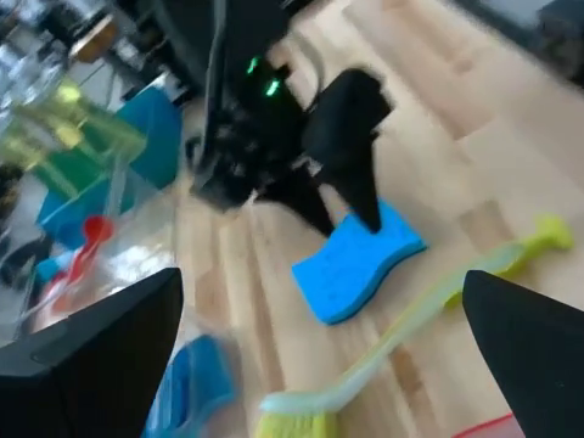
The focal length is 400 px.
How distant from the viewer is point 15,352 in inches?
2.40

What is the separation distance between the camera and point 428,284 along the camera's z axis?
0.979ft

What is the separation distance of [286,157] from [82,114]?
0.38 meters

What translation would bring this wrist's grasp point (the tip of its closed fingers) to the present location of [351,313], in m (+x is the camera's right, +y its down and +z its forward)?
(0.036, 0.055, 0.203)

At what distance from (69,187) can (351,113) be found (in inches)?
21.36

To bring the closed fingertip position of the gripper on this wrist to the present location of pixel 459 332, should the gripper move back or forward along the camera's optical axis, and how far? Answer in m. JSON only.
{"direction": "forward", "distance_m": 0.159}

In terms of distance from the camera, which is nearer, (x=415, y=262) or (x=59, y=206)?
(x=415, y=262)

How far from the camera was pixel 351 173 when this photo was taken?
0.29m

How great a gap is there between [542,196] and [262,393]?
10.52 inches

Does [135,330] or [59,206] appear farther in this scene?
[59,206]

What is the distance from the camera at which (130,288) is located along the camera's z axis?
0.09 meters

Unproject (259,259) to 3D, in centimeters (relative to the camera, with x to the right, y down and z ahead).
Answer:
(-3.3, 4.2, 41.1)

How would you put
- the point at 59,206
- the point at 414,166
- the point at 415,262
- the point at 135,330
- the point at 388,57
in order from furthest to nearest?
the point at 59,206 > the point at 388,57 > the point at 414,166 > the point at 415,262 > the point at 135,330

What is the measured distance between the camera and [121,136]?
1.866 ft

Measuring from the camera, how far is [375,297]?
317mm

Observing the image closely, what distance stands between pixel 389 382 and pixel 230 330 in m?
0.17

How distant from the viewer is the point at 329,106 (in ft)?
0.82

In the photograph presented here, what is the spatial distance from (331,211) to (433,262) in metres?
0.12

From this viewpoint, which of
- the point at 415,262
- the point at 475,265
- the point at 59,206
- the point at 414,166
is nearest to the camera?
the point at 475,265

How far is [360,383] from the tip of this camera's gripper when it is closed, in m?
0.20

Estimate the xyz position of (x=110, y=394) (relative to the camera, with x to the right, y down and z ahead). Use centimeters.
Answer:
(-3.4, 3.2, 7.2)

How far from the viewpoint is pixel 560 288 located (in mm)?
249

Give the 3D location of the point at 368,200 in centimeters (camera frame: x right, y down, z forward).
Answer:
(5.9, -1.4, 30.5)

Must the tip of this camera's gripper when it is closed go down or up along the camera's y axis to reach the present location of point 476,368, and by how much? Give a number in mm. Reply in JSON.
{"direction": "down", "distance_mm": 76}

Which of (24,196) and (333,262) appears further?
(24,196)

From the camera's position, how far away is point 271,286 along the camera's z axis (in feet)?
1.26

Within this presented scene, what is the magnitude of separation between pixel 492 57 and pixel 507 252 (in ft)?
0.71
